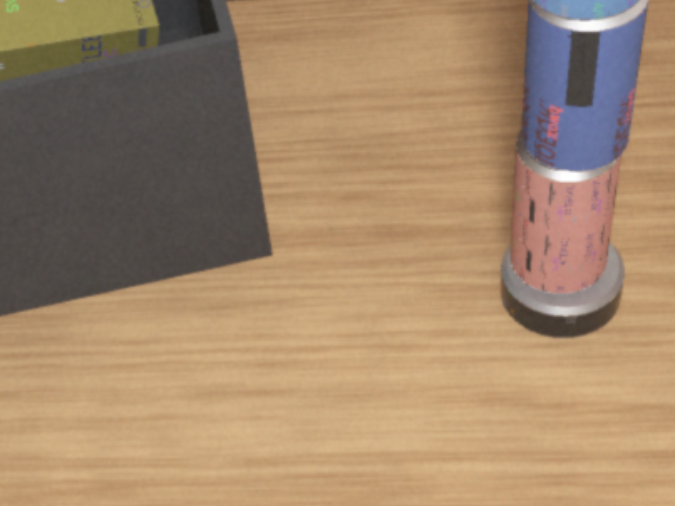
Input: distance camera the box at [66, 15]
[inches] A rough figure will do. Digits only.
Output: 37
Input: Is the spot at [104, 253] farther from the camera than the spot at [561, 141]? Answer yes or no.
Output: yes
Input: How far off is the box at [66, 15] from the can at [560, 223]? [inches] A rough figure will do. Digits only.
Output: 15
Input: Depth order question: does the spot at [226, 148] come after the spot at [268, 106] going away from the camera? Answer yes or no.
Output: no
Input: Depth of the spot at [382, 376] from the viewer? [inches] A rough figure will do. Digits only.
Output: 37
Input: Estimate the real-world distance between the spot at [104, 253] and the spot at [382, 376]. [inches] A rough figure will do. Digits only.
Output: 9
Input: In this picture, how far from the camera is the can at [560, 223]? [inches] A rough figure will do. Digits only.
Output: 34
